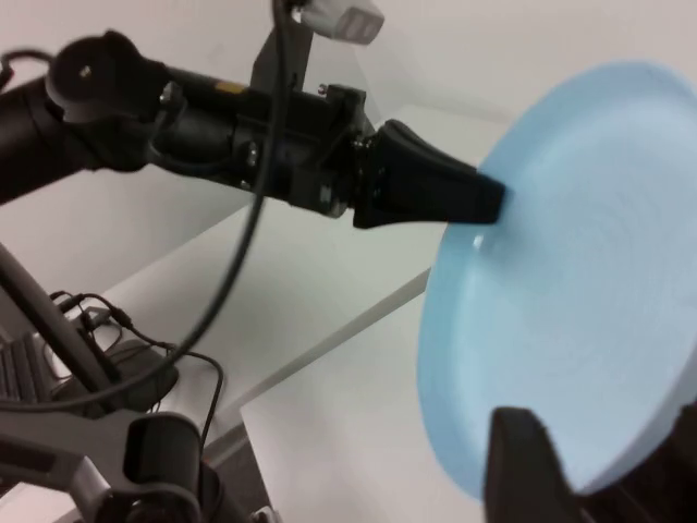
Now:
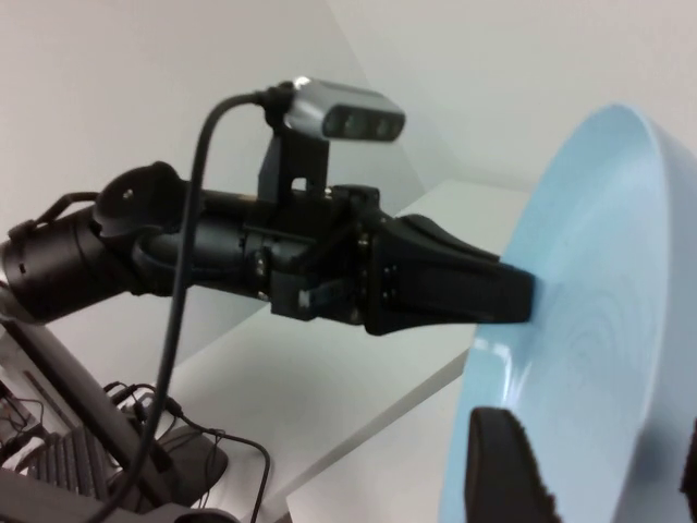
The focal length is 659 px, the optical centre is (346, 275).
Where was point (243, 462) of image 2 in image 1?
[194, 377]
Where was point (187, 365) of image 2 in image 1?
[133, 281]
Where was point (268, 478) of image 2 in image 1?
[221, 391]
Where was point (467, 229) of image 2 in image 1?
hidden
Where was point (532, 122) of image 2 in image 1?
[501, 46]
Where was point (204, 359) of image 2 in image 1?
[151, 275]
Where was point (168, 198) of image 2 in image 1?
moved
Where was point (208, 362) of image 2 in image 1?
[155, 279]
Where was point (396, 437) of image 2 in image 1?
[353, 353]
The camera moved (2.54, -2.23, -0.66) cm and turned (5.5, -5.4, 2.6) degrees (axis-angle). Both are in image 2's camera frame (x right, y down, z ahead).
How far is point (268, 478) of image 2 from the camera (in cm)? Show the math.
Match in image 1: (221, 391)
Lens distortion: small
With the camera's turn undone = (221, 391) rotated by (-5.5, 5.4, -2.6) degrees = (289, 460)
Parallax in x = 289 - 268 = 21 px
Pixels from centre = 289 - 346 = -57 px
Depth = (focal length * move right - pixels from centre * move ahead) / parallax = (659 * 2.54 - (-57) * (-0.66)) / 21 = (1673.86 - 37.62) / 21 = 1636.24 / 21 = 77.9 cm
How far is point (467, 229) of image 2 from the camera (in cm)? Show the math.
Match in image 1: hidden, so can't triangulate
Depth: about 102.8 cm
